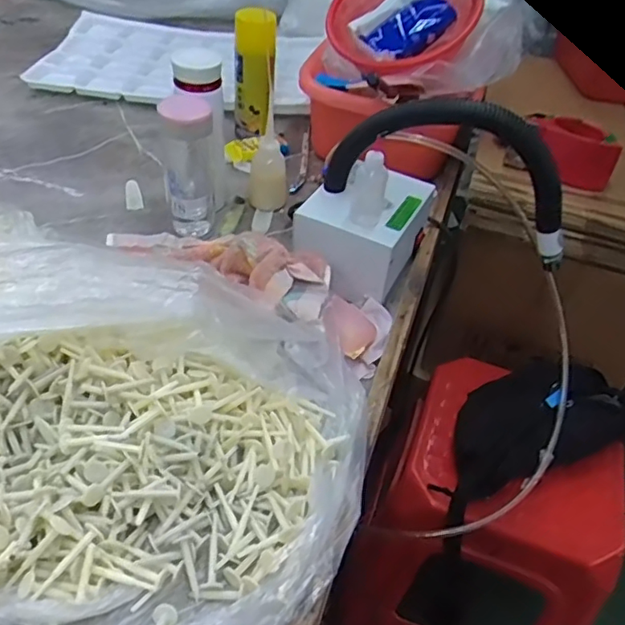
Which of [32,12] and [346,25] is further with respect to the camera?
[32,12]

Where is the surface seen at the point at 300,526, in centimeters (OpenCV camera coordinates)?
(-1.1, 18.3, 51.3)

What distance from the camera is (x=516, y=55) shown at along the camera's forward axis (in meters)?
0.913

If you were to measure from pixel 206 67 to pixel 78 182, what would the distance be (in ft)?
0.976

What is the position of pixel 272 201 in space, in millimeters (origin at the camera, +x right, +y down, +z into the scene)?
(-59, -166, 896)

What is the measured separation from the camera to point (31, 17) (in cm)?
139.9

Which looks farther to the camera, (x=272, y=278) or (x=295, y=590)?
(x=272, y=278)

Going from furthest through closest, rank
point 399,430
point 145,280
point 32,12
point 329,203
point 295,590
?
point 32,12 → point 399,430 → point 329,203 → point 145,280 → point 295,590

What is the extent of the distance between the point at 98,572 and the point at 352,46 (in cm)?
79.7

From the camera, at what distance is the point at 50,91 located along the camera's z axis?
3.609 ft

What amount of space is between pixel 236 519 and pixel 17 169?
676mm

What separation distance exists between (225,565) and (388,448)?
1.938 ft

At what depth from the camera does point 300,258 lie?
28.79 inches

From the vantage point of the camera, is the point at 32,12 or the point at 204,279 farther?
the point at 32,12

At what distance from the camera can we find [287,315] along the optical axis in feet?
2.142

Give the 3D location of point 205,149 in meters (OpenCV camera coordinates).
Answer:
(-0.139, -0.211, 0.778)

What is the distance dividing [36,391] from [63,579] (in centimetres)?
18.3

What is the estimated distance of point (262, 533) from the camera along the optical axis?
51.6 cm

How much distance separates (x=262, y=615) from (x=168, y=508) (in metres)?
0.125

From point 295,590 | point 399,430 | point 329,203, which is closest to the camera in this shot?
point 295,590

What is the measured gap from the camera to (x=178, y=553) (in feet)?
1.627

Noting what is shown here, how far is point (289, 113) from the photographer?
110.6cm

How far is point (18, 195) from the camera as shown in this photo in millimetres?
874
